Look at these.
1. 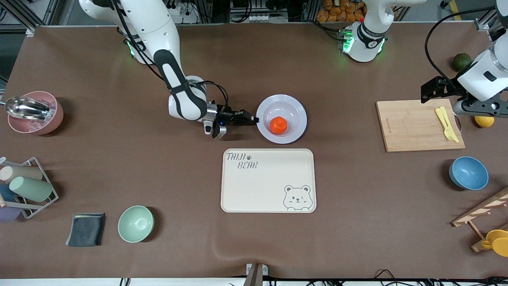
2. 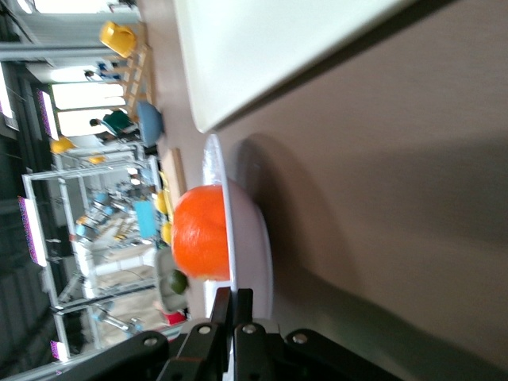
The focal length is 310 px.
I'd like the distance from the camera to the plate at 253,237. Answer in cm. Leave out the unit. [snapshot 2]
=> 17.7
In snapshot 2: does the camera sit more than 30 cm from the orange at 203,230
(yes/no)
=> no
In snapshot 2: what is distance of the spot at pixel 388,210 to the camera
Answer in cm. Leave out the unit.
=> 12.1
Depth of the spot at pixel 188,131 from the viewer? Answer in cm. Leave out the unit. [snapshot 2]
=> 52.4
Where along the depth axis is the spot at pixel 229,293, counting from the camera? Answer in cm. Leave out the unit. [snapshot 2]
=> 15.1
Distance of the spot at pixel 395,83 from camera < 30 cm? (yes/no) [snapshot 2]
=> yes
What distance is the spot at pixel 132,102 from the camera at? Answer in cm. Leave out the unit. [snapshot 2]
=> 99.8
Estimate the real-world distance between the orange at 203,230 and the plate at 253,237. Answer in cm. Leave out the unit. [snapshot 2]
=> 3.9
